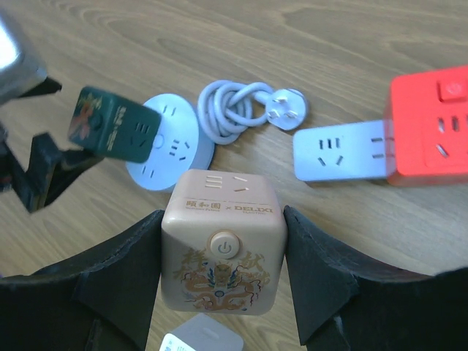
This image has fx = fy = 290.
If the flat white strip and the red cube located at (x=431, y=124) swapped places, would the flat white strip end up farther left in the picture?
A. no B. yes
A.
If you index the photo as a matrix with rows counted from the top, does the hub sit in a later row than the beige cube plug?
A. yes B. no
B.
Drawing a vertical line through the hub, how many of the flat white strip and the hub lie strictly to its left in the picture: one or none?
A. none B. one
A.
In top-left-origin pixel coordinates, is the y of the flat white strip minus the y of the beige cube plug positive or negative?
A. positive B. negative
B.
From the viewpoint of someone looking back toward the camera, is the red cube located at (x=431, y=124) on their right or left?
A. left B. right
A.
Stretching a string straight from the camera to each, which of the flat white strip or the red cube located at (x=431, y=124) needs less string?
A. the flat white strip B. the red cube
B.
